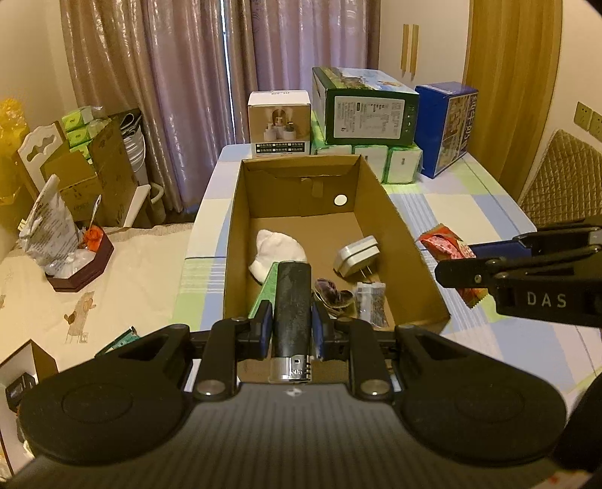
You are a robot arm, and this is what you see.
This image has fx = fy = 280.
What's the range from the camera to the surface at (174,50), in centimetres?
117.5 cm
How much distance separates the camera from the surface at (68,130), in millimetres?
937 mm
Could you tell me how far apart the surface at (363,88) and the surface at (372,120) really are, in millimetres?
74 mm
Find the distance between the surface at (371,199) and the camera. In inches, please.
17.4 in
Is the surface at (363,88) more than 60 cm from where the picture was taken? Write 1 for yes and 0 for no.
0
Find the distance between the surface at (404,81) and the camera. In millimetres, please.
1038 mm
